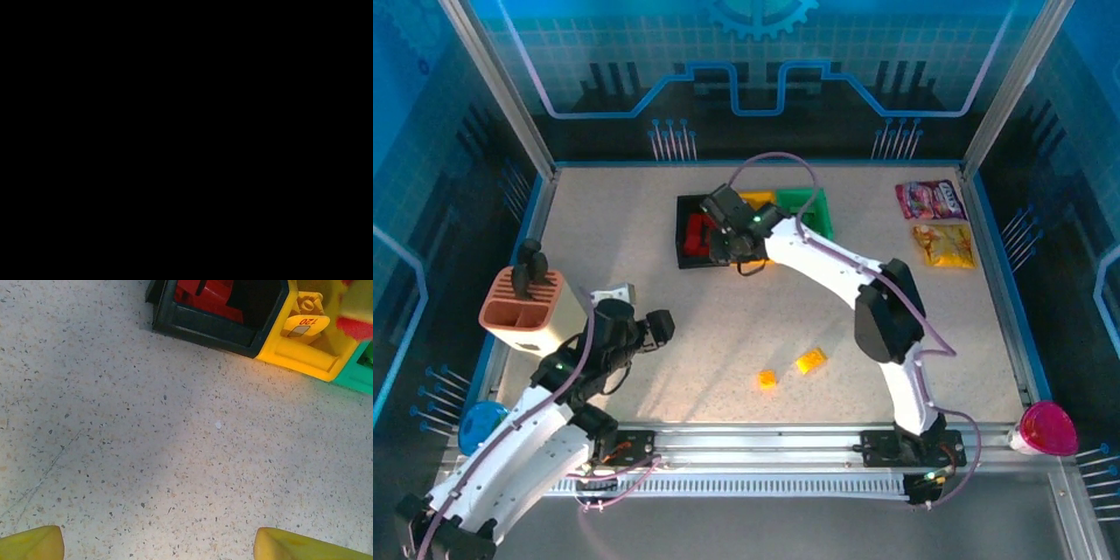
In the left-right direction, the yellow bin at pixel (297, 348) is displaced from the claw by 15.5 cm right.
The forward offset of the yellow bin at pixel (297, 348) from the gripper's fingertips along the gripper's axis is 24.5 cm.
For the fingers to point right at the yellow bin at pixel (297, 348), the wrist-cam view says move up.
